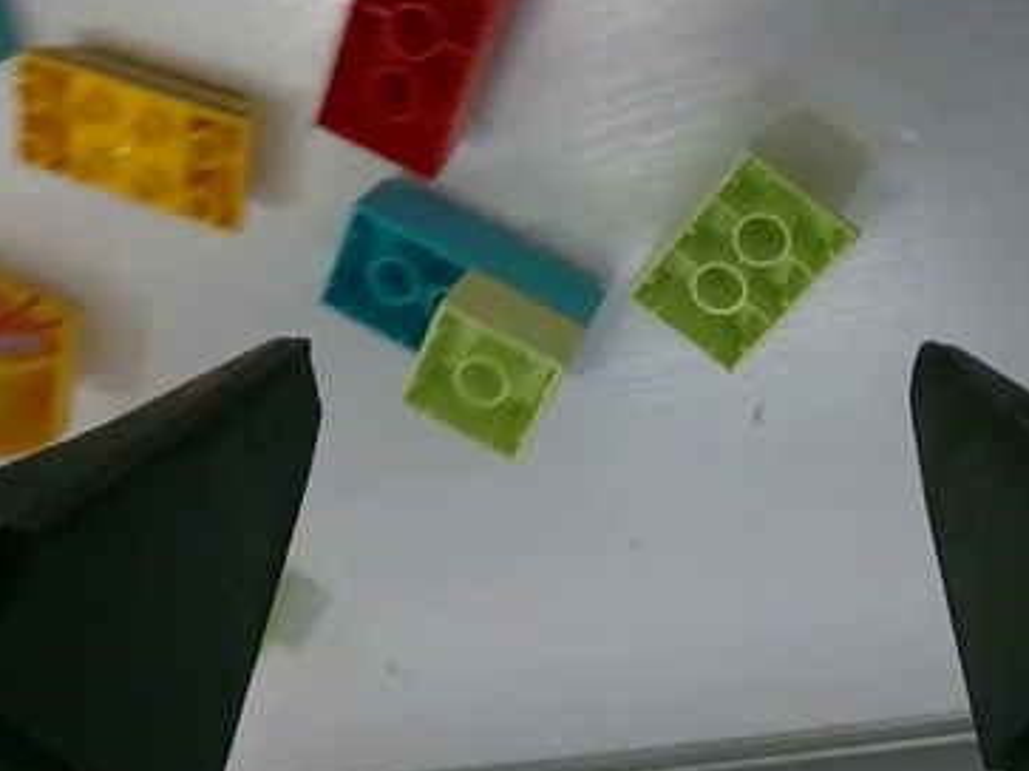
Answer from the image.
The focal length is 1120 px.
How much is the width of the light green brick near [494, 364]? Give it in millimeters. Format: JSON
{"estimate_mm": 32}

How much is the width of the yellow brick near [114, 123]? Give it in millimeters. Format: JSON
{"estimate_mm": 34}

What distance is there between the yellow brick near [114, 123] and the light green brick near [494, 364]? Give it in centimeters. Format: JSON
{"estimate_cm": 11.7}

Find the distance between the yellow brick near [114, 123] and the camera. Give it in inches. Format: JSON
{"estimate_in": 11.0}

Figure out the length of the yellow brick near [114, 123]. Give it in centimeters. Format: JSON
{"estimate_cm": 6.3}

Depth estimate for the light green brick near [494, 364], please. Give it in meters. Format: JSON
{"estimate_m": 0.255}

